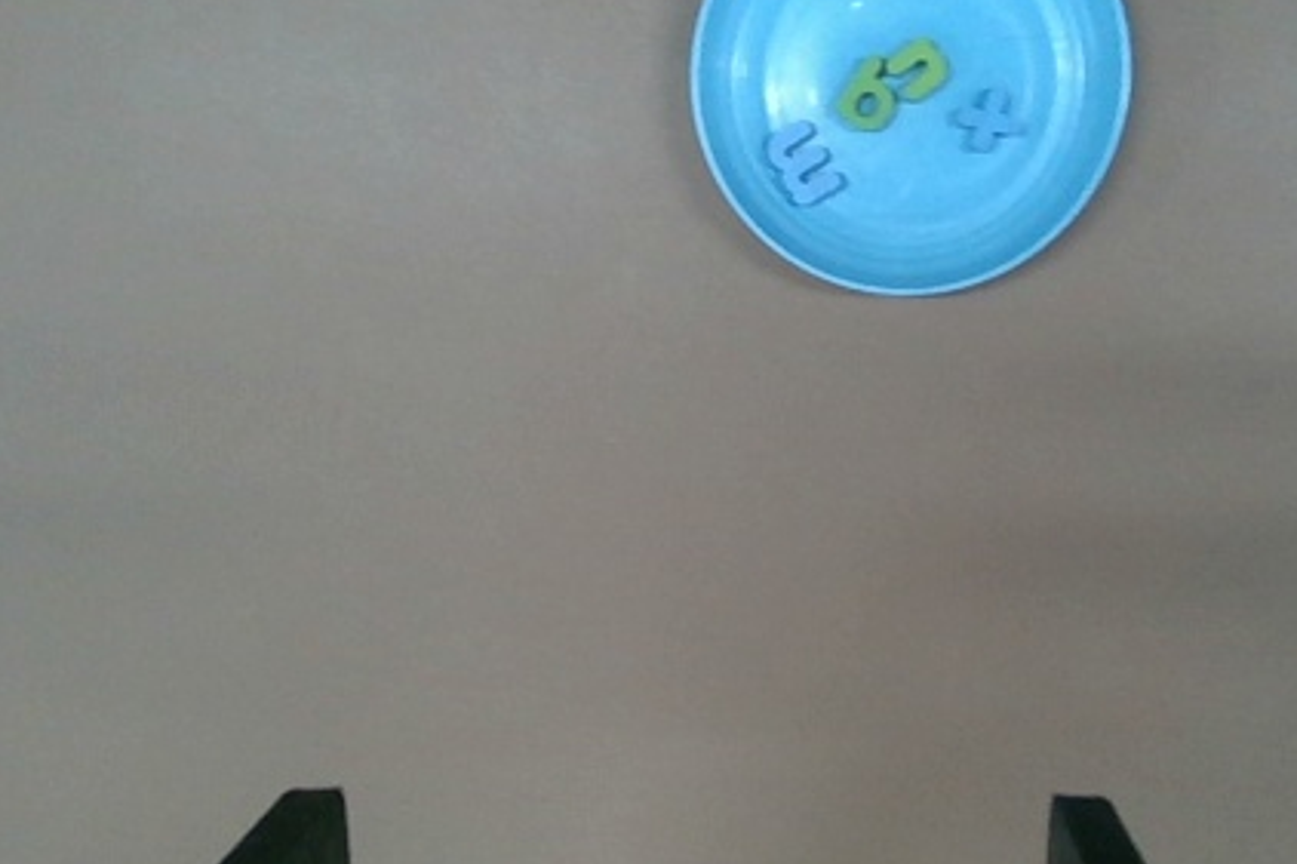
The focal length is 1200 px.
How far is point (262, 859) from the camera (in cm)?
12.9
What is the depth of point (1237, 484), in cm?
59.3
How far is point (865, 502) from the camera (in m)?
0.605
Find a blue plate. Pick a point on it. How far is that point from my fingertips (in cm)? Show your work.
Where the fingertips would meet: pixel (697, 863), depth ≈ 16.4 cm
Blue plate: pixel (908, 38), depth ≈ 56.0 cm
Forward = object depth − fingertip depth = 56.0 − 16.4 = 39.6 cm
Right of the fingertips ≈ 7.4 cm
Down from the fingertips ≈ -23.8 cm
Distance = √(forward² + right² + down²) = √(39.6² + 7.4² + (-23.8)²) = 46.8 cm
